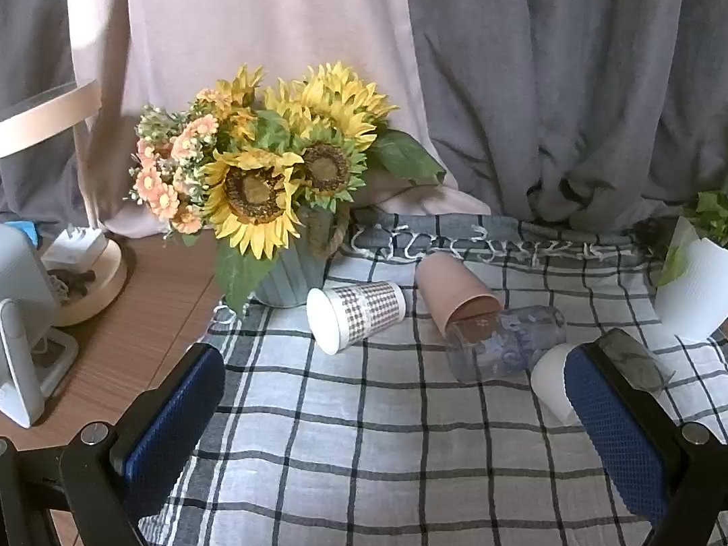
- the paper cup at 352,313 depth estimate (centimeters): 41.6
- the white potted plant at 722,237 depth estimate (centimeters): 40.6
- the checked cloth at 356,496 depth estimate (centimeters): 30.0
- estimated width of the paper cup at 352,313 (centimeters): 5.7
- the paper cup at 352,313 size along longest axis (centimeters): 10.6
